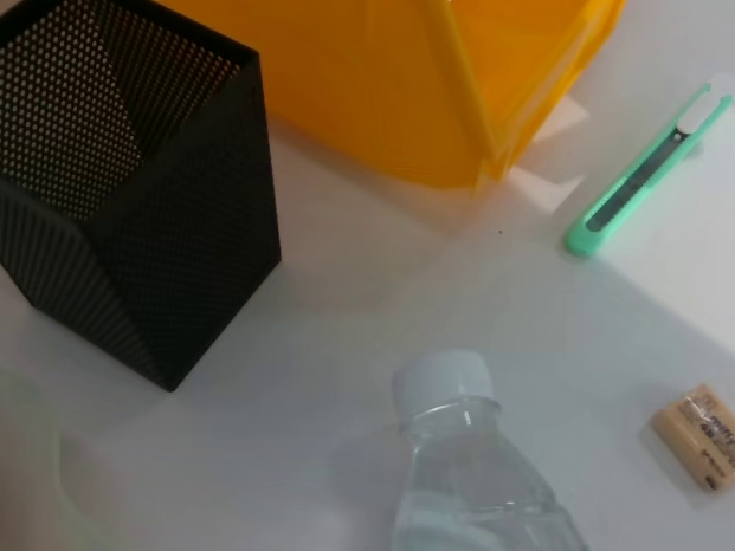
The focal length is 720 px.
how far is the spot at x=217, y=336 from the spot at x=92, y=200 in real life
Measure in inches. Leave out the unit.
2.9

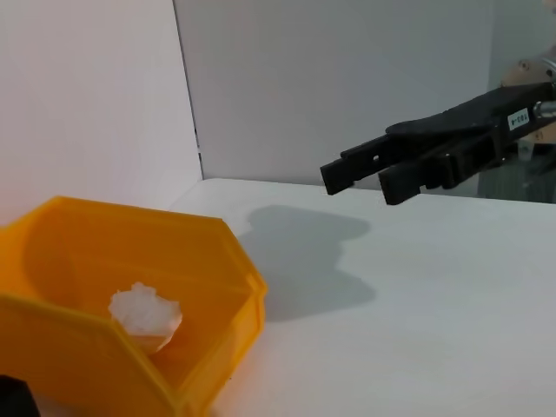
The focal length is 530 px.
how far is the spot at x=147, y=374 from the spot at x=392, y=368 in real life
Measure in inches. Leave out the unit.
8.0

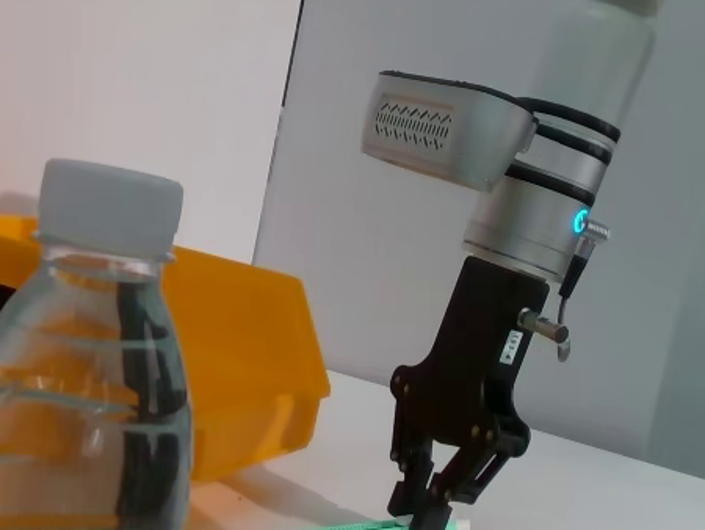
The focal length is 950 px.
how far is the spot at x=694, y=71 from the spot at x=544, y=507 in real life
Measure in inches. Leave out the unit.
16.0

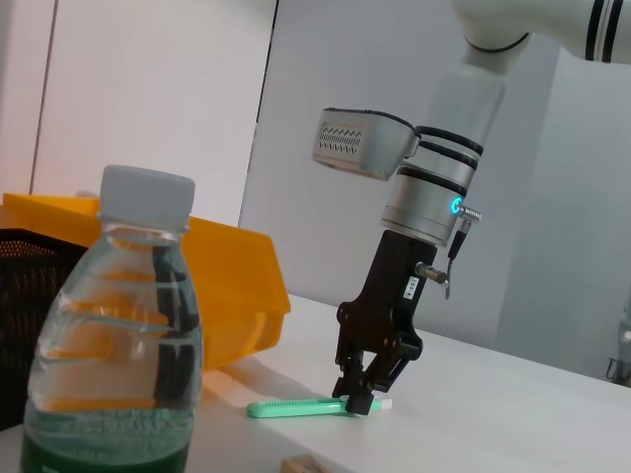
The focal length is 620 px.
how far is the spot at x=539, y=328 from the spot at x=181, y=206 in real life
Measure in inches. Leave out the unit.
96.6

